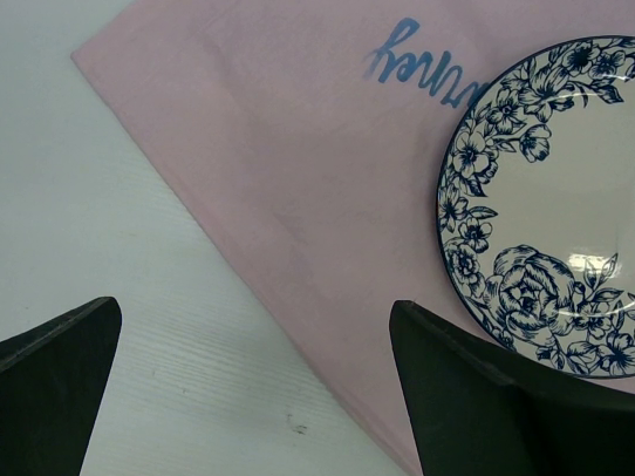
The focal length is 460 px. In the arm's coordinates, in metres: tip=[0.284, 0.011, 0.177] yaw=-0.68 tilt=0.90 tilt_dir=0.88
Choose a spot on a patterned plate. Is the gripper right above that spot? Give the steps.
Patterned plate: at (546, 181)
Spot straight below the gripper: (261, 283)
Gap right in the picture ≈ 0.190 m
Gap up in the picture ≈ 0.069 m
Picture right, in the arm's axes = (cos(yaw), sin(yaw)) = (cos(-0.68), sin(-0.68)) = (0.778, -0.629)
Picture up, in the arm's axes = (-sin(yaw), cos(yaw)) = (0.629, 0.778)
Move = gap right * picture right + gap up * picture up = 0.190 * (0.778, -0.629) + 0.069 * (0.629, 0.778) = (0.191, -0.066) m
Goal = tip + move = (0.284, 0.011) + (0.191, -0.066) = (0.475, -0.055) m
Distance to move = sqrt(0.191^2 + (-0.066)^2) = 0.202 m
Lined up (within 0.02 m)? 0.202 >= 0.02, so no
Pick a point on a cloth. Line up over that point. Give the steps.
Cloth: at (248, 79)
Spot straight below the gripper: (261, 283)
Gap right in the picture ≈ -0.008 m
Gap up in the picture ≈ 0.137 m
Picture right, in the arm's axes = (cos(yaw), sin(yaw)) = (cos(-0.68), sin(-0.68)) = (0.778, -0.629)
Picture up, in the arm's axes = (-sin(yaw), cos(yaw)) = (0.629, 0.778)
Move = gap right * picture right + gap up * picture up = -0.008 * (0.778, -0.629) + 0.137 * (0.629, 0.778) = (0.080, 0.112) m
Goal = tip + move = (0.284, 0.011) + (0.080, 0.112) = (0.364, 0.123) m
Distance to move = sqrt(0.080^2 + 0.112^2) = 0.138 m
Lined up before moving (within 0.02 m)? 0.138 >= 0.02, so no
